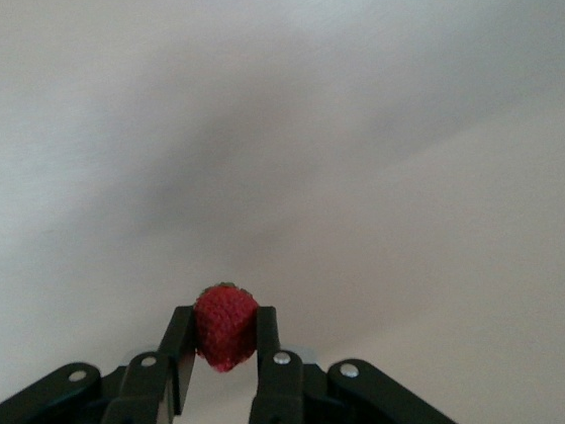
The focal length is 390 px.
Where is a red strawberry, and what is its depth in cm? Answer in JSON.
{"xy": [224, 308], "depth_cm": 15.6}
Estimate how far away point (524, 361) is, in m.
0.324
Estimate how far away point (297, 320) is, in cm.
32.6
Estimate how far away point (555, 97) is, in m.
0.247
